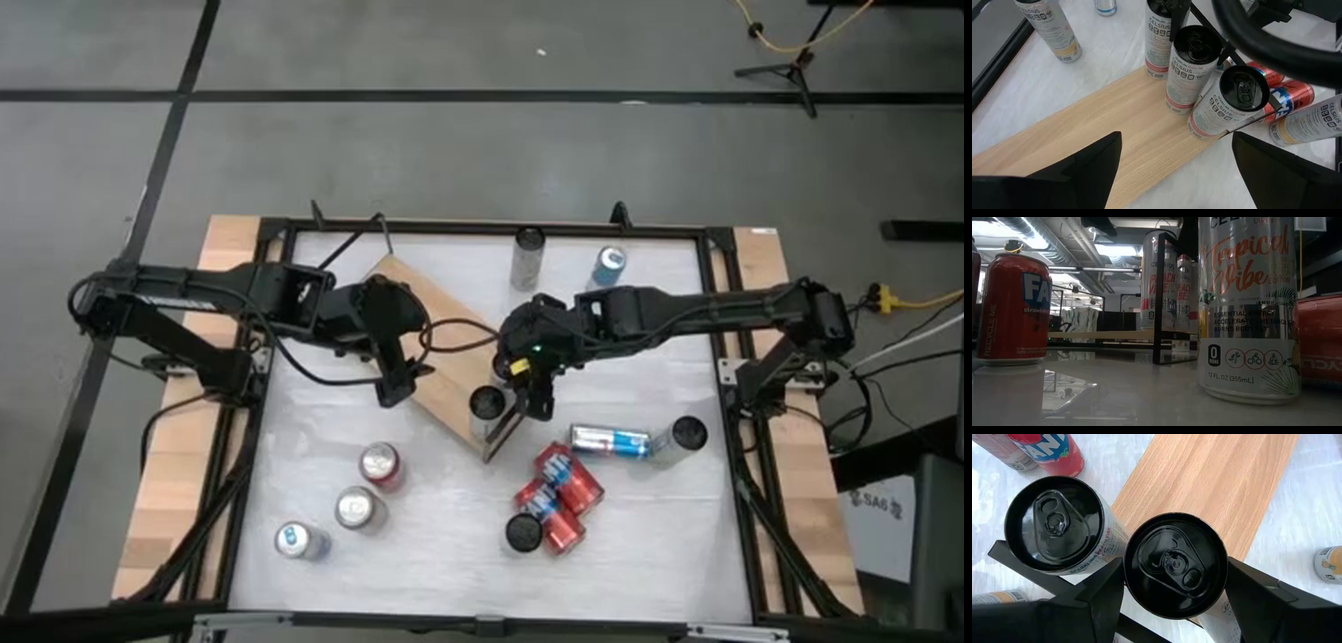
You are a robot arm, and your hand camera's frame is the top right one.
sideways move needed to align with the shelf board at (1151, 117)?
It's 0.9 inches left.
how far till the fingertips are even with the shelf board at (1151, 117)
About 8.4 inches.
